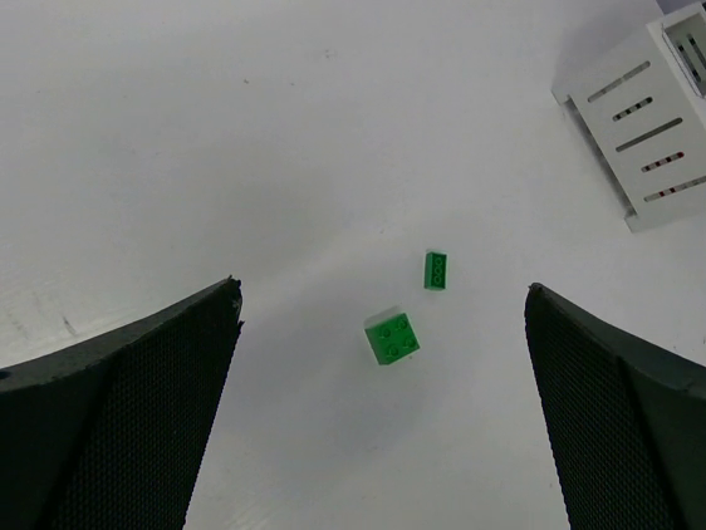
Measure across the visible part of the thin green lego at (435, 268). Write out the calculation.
Actual size ≈ 3.3 cm
Endpoints: (435, 251), (435, 289)
Apparent size = 289 − 251 = 38 px
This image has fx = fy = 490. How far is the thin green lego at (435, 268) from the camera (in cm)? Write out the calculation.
Depth = focal length × actual size / apparent size = 490 × 3.3 / 38 = 42.6 cm
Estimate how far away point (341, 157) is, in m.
0.431
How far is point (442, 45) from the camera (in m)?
0.510
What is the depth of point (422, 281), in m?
0.435
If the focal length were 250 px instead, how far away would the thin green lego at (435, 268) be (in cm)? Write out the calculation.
Depth = focal length × actual size / apparent size = 250 × 3.3 / 38 = 21.7 cm
